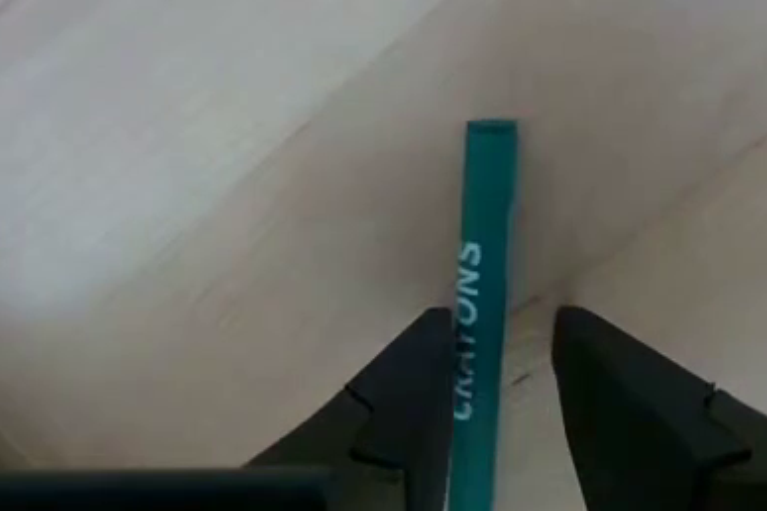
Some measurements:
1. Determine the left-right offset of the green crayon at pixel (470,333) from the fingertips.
left by 0.2 inches
